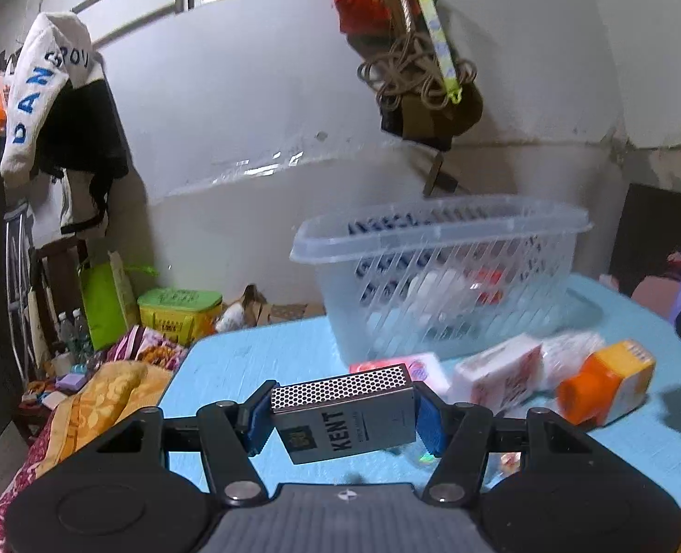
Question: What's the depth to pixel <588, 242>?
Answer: Pixel <588, 242> is at a depth of 105.9 centimeters.

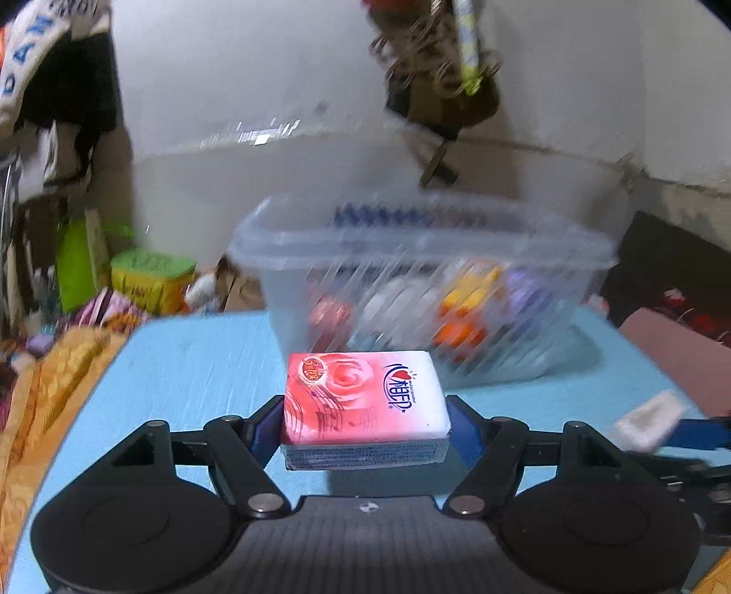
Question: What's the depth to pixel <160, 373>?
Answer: Pixel <160, 373> is at a depth of 26.8 centimeters.

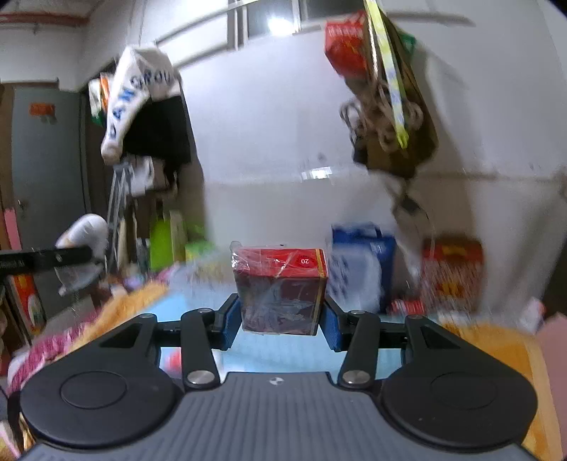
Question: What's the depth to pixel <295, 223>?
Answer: Pixel <295, 223> is at a depth of 113.2 centimeters.

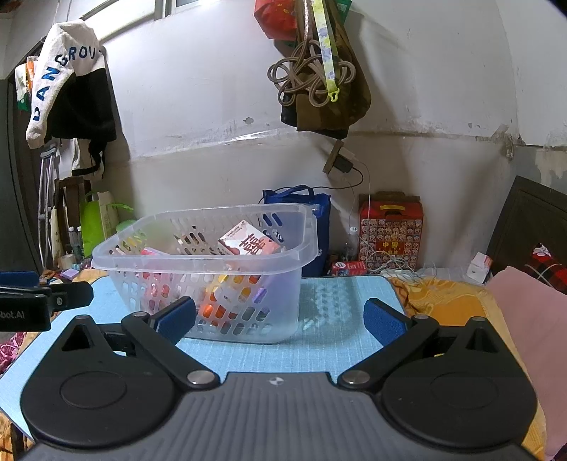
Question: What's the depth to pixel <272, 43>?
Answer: Pixel <272, 43> is at a depth of 81.2 centimeters.

